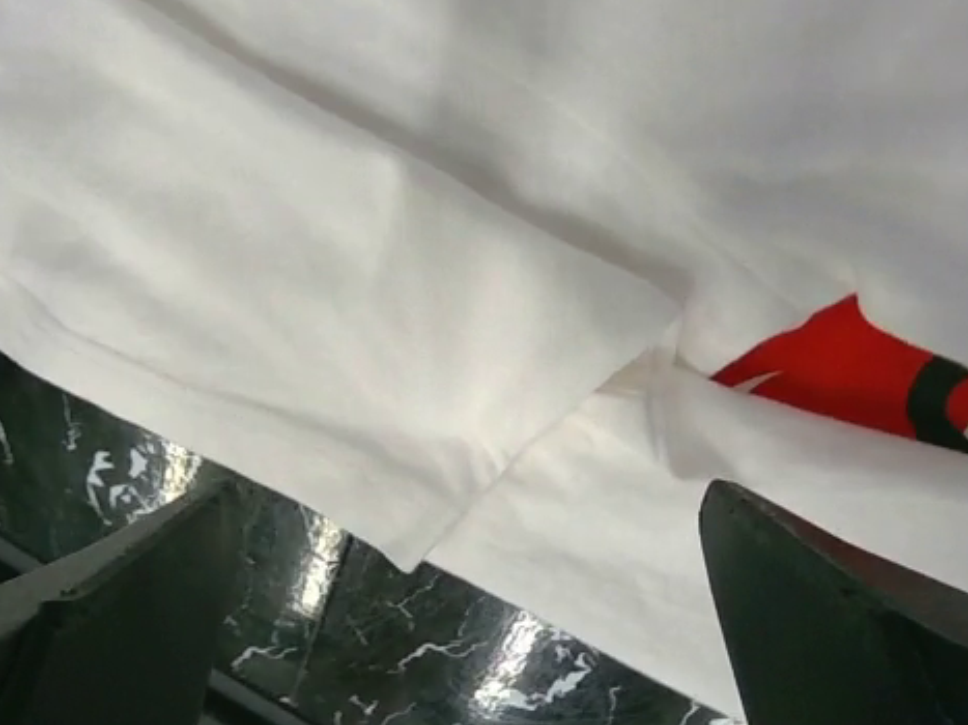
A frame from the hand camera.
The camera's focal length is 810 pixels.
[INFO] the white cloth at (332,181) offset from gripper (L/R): left: 33mm
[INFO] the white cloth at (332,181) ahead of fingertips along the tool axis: 89mm
